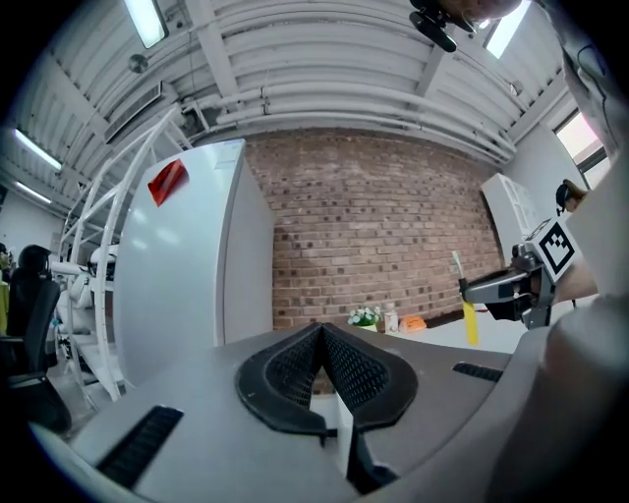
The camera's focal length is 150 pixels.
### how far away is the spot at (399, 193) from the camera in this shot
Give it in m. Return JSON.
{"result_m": 1.055}

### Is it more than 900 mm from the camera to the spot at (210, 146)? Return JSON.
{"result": false}

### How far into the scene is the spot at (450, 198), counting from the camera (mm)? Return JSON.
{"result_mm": 1063}

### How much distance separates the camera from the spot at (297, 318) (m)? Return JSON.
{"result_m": 0.836}

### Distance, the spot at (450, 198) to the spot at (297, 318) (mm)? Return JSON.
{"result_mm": 1617}

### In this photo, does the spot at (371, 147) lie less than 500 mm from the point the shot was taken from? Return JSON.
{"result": false}

